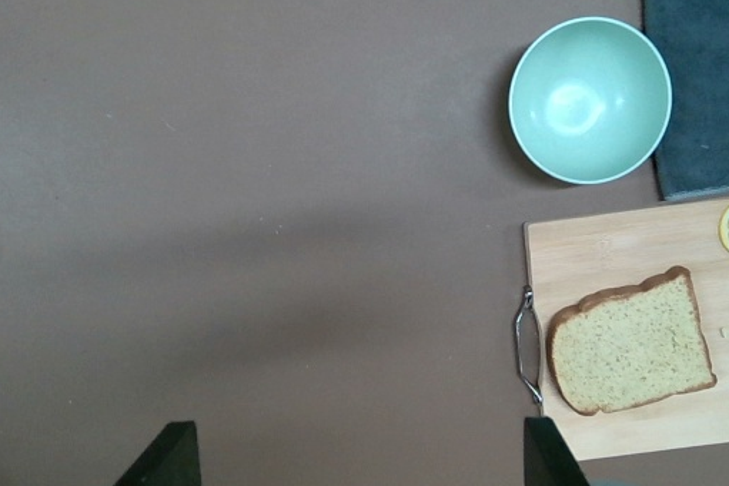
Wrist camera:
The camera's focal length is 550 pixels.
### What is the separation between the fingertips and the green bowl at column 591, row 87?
16.0 inches

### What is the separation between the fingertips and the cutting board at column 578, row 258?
15.1 inches

